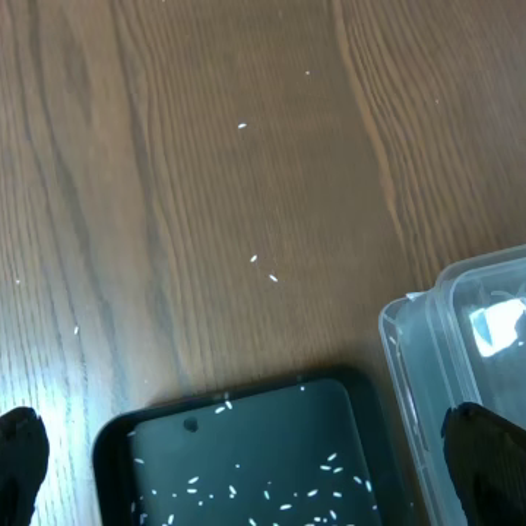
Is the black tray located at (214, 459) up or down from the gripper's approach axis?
Down
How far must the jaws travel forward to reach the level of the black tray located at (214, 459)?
16.4 centimeters
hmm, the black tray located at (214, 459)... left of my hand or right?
Left
